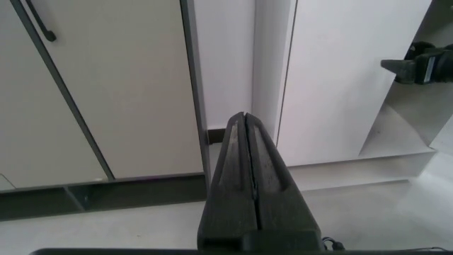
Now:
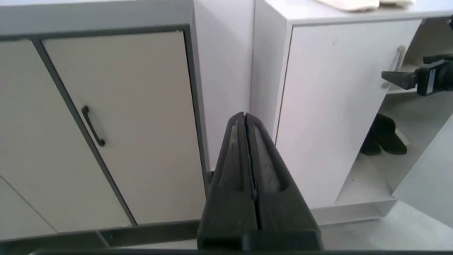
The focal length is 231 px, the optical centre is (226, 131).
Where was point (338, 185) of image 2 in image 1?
[366, 126]
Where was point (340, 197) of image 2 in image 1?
[365, 151]
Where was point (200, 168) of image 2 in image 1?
[191, 89]
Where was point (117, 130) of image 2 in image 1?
[74, 19]
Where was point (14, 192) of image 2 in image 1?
out of view
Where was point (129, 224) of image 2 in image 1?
[105, 178]
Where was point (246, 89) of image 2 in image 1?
[250, 15]
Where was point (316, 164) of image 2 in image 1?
[341, 90]
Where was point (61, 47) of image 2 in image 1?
out of view
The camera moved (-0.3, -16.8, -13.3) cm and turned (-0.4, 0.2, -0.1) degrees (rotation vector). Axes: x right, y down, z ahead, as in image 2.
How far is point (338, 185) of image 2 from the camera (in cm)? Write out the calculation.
Same point in image 1: (366, 126)
Lens distortion: small
With the camera's turn undone = (366, 126) rotated by (0.4, -0.2, 0.1) degrees = (365, 125)
Parallax in y = 125 − 185 = -60 px
Pixels from centre = 125 − 131 = -6 px
Depth = (focal length × move down − pixels from centre × move ahead) ÷ parallax = (231 × (-16.8) − (-6) × (-13.3)) ÷ (-60) = (-3880.8 − 79.8) ÷ (-60) = -3960.6 ÷ (-60) = 66.0 cm
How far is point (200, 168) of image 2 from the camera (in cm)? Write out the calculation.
Same point in image 1: (191, 89)
Lens distortion: small
With the camera's turn undone = (191, 89) rotated by (0.4, -0.2, 0.1) degrees = (190, 87)
Parallax in y = 87 − 168 = -81 px
Pixels from centre = 87 − 131 = -44 px
Depth = (focal length × move down − pixels from centre × move ahead) ÷ parallax = (231 × (-16.8) − (-44) × (-13.3)) ÷ (-81) = (-3880.8 − 585.2) ÷ (-81) = -4466 ÷ (-81) = 55.1 cm
